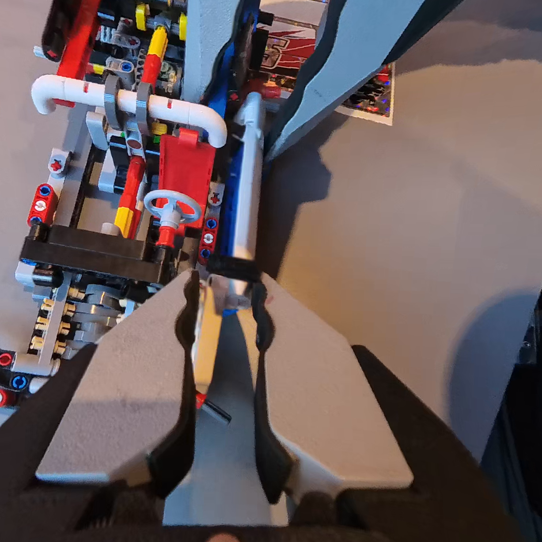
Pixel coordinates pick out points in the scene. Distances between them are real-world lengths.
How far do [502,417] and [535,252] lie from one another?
0.460ft

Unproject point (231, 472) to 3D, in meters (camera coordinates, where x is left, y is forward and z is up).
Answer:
(0.020, 0.162, -0.098)

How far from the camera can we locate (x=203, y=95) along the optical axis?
0.162m

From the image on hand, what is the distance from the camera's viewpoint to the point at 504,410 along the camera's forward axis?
0.301 meters

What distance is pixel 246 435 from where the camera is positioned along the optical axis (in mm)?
170

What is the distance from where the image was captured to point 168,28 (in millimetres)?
176

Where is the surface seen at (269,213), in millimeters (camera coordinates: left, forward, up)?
(3, 213, 32)

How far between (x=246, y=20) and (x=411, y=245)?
14.8cm

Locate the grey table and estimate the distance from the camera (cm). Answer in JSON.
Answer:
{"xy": [446, 206], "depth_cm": 24.7}

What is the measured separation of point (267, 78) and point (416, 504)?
235 mm

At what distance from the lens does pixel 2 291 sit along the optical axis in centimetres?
16.0

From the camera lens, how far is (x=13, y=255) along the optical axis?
0.167 metres

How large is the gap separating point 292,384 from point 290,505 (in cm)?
11.6

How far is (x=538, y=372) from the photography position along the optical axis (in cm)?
28.2

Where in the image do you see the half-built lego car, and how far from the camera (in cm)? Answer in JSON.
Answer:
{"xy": [124, 178], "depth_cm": 17.3}

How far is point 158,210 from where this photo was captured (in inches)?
5.60
